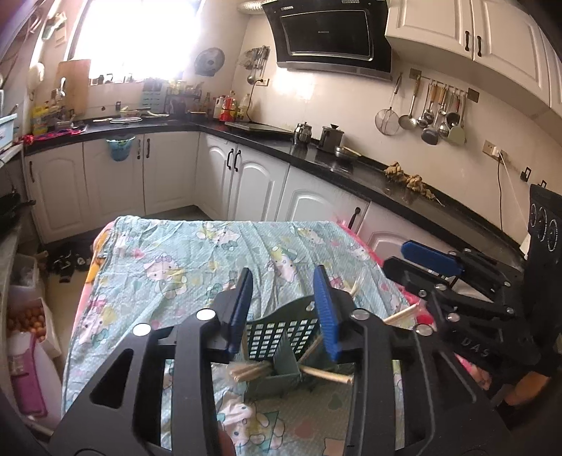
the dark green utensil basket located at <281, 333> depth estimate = 26 centimeters
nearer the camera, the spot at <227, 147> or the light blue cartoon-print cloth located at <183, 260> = the light blue cartoon-print cloth located at <183, 260>
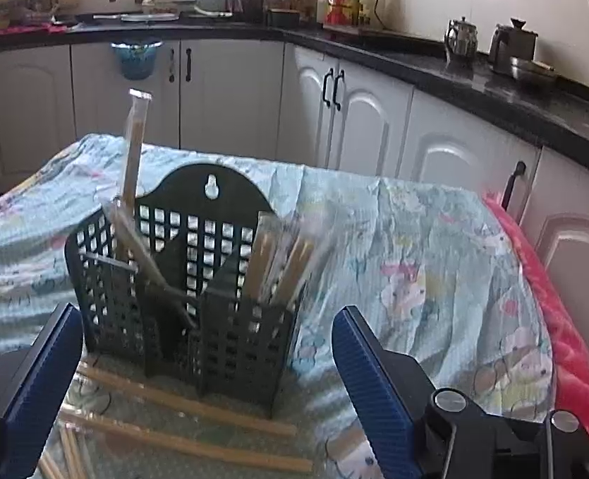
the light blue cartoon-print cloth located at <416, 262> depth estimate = 52 centimeters
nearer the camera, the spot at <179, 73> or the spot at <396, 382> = the spot at <396, 382>
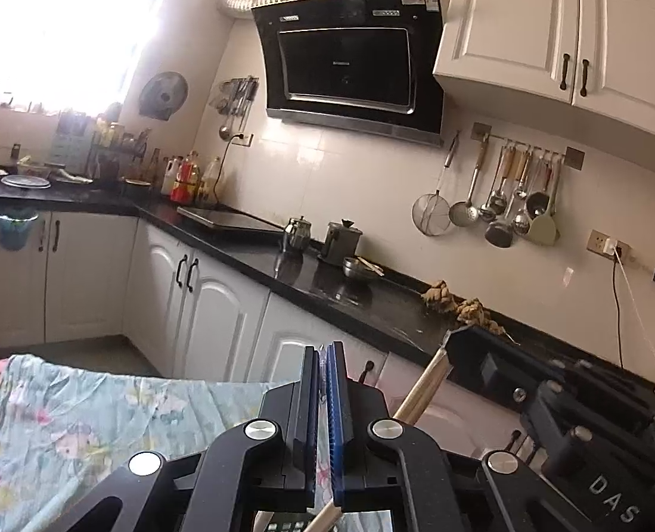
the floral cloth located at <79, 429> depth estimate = 43 centimeters
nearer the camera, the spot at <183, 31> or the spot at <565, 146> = the spot at <565, 146>
